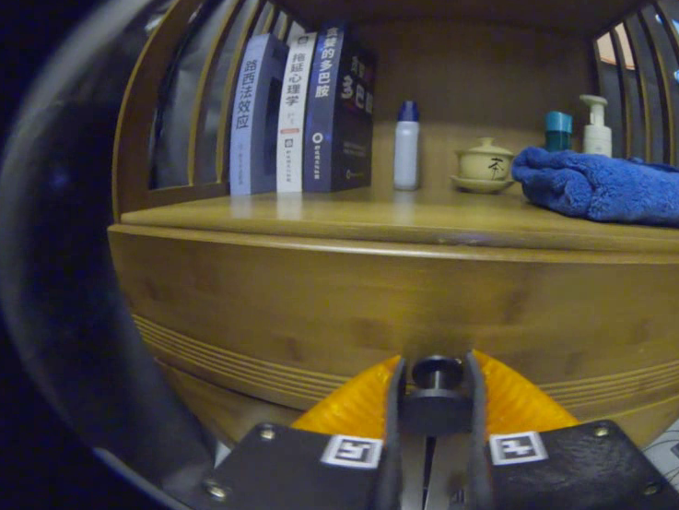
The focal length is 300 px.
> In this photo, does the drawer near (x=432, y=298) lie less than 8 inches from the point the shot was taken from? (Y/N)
Y
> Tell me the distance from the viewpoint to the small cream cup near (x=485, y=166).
12.7 inches
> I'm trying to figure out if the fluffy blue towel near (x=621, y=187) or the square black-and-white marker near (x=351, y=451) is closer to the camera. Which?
the square black-and-white marker
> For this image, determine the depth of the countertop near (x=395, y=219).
6.2 inches
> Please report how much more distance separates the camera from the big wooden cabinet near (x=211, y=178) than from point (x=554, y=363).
8.9 inches
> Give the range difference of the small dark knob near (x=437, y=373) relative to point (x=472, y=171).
-8.2 inches
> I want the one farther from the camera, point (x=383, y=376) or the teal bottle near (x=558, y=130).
the teal bottle near (x=558, y=130)
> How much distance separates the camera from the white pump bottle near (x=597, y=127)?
10.6 inches
